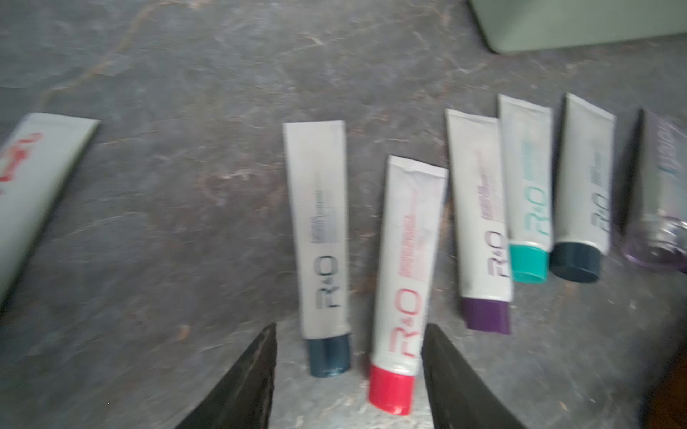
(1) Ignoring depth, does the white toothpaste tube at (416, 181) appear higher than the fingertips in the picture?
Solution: Yes.
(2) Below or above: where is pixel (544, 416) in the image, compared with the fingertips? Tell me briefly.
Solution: In the image, pixel (544, 416) is below the fingertips.
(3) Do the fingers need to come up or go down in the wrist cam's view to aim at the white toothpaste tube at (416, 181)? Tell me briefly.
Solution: Up, toward the white toothpaste tube at (416, 181).
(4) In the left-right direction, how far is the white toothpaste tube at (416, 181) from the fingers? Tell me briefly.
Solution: From here, 0.056 m right.
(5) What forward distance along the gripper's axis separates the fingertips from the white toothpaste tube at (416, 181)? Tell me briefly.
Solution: 0.115 m ahead.
